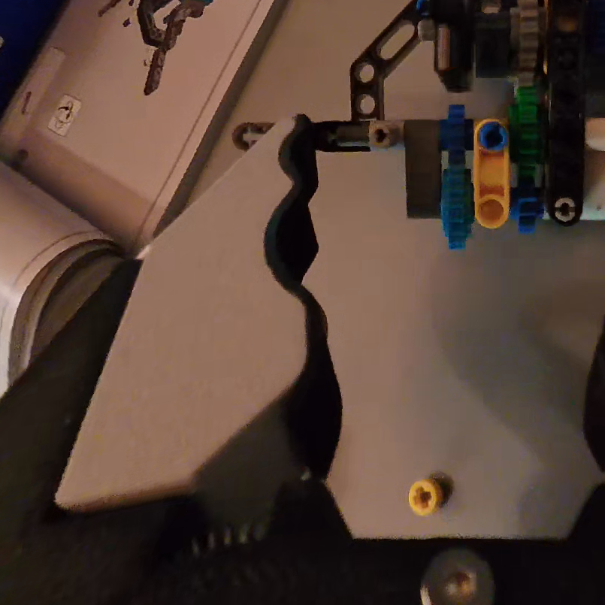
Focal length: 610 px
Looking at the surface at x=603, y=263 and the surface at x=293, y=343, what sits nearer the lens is the surface at x=293, y=343.
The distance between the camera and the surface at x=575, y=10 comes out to 4.3 in.
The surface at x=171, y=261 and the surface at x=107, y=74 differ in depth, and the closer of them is the surface at x=171, y=261.
